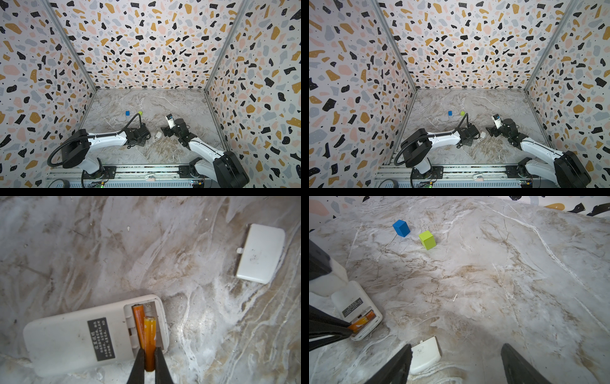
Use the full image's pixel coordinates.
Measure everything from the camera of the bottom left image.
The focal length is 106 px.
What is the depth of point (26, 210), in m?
0.101
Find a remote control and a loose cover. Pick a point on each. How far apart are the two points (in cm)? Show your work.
Remote control: at (73, 337), depth ≈ 9.6 cm
Loose cover: at (260, 253), depth ≈ 10.0 cm
Gap in the image plane ≈ 19.0 cm
Depth gap = 10.0 − 9.6 = 0.4 cm
Total distance = √(gap in the image plane² + depth gap²) = √(19.0² + 0.4²) = 19.0 cm
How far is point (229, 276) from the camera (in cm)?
10.8
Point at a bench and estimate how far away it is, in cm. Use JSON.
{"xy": [162, 244], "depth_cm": 10.5}
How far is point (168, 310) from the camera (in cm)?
11.1
